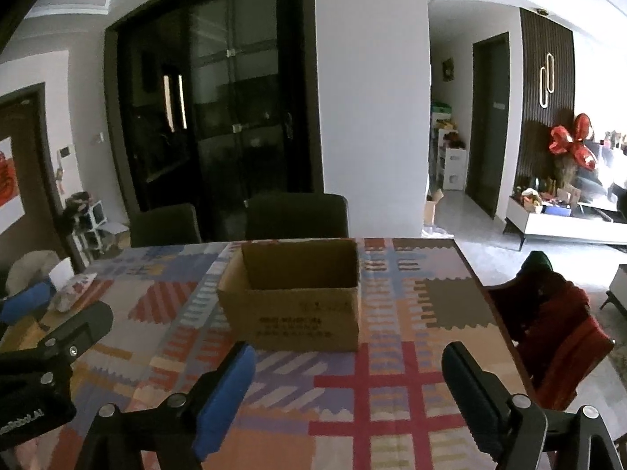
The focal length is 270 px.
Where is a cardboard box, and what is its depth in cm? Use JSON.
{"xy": [284, 295], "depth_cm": 40.0}
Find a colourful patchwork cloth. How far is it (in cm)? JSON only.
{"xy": [358, 443], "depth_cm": 33.3}
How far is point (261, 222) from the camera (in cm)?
91.8
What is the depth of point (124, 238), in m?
1.56
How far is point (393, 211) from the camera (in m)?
1.61
